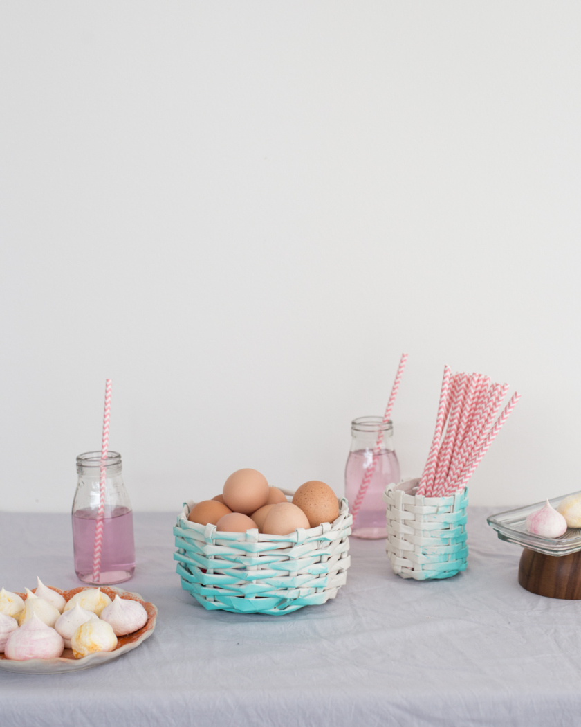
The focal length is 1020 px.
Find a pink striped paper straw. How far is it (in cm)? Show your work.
Location: (102, 485)
Edge pixels: (96, 582), (109, 379)
Apparent size = sqrt((109 - 96)^2 + (582 - 379)^2) = 203 px
Physical size ≈ 21.9 cm
Depth = focal length * physical size / apparent size = 1020 * 21.9 / 203 = 110.0 cm
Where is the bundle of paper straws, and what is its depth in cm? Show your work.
Location: (463, 431)
Edge pixels: (435, 496), (485, 376)
Apparent size = sqrt((485 - 435)^2 + (496 - 376)^2) = 130 px
Physical size ≈ 14.5 cm
Depth = focal length * physical size / apparent size = 1020 * 14.5 / 130 = 113.8 cm
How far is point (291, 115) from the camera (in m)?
1.348
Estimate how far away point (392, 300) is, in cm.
137.1
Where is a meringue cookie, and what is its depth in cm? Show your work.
Location: (33, 642)
Edge pixels: (5, 646), (61, 638)
Apparent size = sqrt((61 - 5)^2 + (646 - 638)^2) = 57 px
Physical size ≈ 5.1 cm
Depth = focal length * physical size / apparent size = 1020 * 5.1 / 57 = 91.3 cm
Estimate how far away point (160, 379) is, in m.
1.395
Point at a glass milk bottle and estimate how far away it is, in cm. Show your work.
Location: (111, 521)
Edge pixels: (97, 451), (106, 584)
Apparent size = sqrt((106 - 97)^2 + (584 - 451)^2) = 133 px
Physical size ≈ 14.6 cm
Depth = focal length * physical size / apparent size = 1020 * 14.6 / 133 = 112.0 cm
